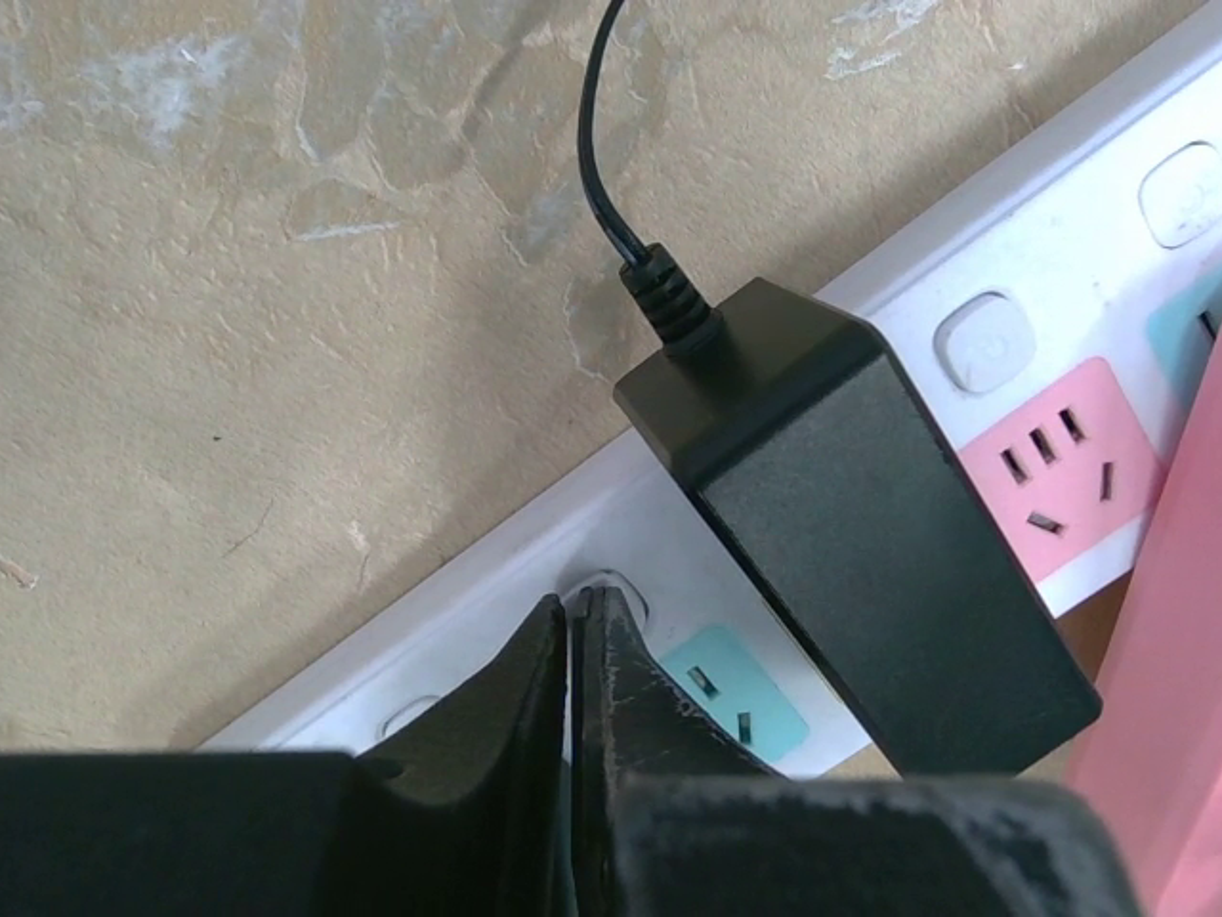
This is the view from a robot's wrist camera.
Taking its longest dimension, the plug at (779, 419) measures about 7.5 cm.
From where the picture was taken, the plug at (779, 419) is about 9.5 cm away.
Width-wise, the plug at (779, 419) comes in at 2.9 cm.
